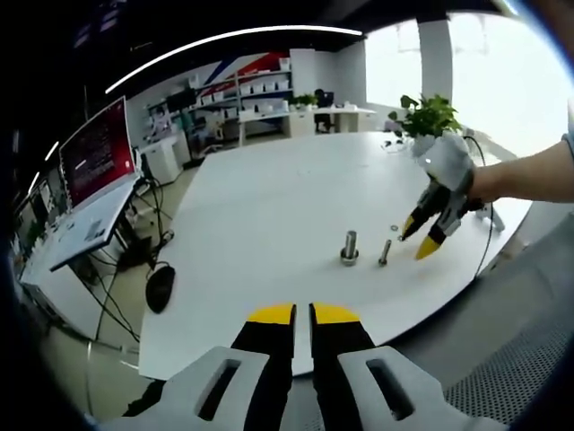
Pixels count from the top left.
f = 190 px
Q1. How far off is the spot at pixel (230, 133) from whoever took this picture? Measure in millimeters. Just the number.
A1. 4386

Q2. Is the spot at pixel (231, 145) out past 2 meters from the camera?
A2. Yes.

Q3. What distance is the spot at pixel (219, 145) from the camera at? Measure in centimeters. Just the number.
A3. 413.3

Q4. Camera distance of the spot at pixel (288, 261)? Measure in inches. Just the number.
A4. 14.3

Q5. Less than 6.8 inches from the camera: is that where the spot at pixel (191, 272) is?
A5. No.

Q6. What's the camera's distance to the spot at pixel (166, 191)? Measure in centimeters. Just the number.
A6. 268.7

